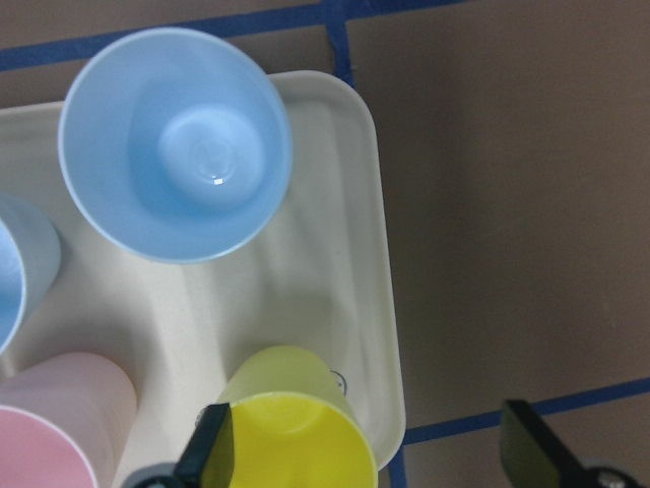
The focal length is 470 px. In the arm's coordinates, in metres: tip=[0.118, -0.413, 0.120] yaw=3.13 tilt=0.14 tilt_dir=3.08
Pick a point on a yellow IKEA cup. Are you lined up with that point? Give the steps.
Yellow IKEA cup: at (299, 437)
Going straight down, the gripper lands at: (325, 327)
Offset right in the image ≈ -0.018 m
Offset up in the image ≈ -0.055 m
Image right, in the arm's axes = (cos(yaw), sin(yaw)) = (cos(3.13), sin(3.13)) = (-1.000, 0.012)
Image up, in the arm's axes = (-sin(yaw), cos(yaw)) = (-0.012, -1.000)
Move = offset right × image right + offset up × image up = -0.018 × (-1.000, 0.012) + (-0.055) × (-0.012, -1.000) = (0.019, 0.055) m
Goal = tip + move = (0.118, -0.413) + (0.019, 0.055) = (0.137, -0.358) m
Distance to move = √(0.019² + 0.055²) = 0.058 m
Lined up (within 0.02 m)? 0.058 ≥ 0.02, so no
